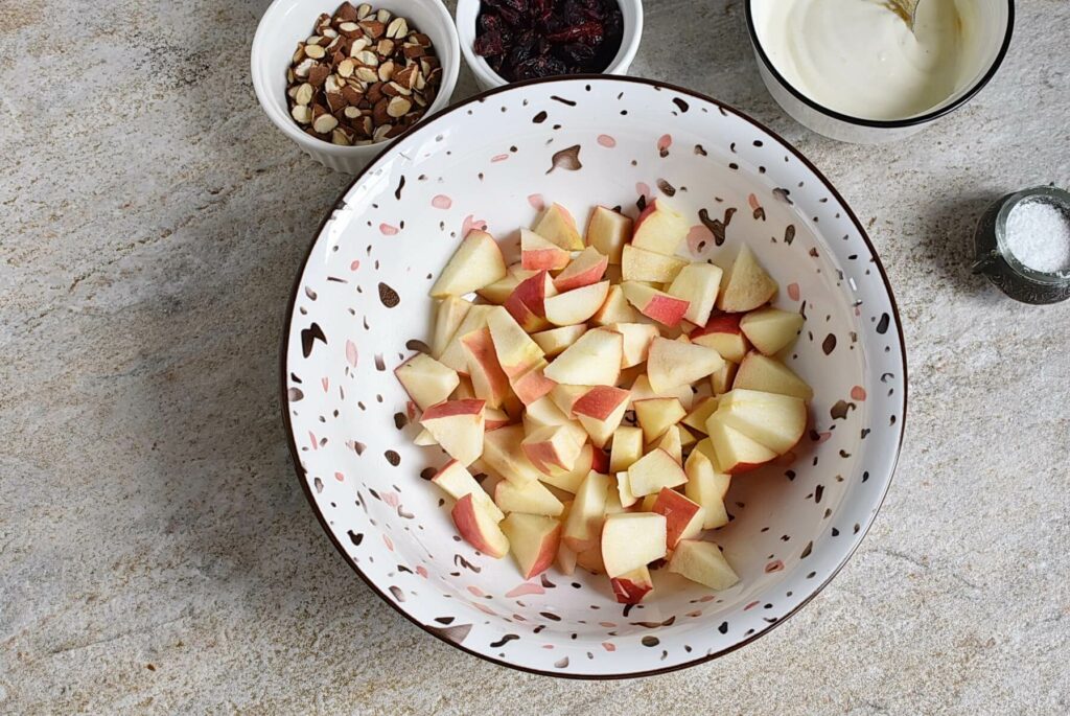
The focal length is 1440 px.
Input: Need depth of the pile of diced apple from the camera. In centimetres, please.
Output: 60.9
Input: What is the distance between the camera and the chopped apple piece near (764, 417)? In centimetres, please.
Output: 61.1
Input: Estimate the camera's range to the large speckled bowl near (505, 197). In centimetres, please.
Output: 64.8
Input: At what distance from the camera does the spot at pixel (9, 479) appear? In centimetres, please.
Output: 68.7
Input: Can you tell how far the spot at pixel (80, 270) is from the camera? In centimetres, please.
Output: 70.1
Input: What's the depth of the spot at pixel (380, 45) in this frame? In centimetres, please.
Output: 68.1
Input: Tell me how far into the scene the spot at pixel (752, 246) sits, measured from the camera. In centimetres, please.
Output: 63.8
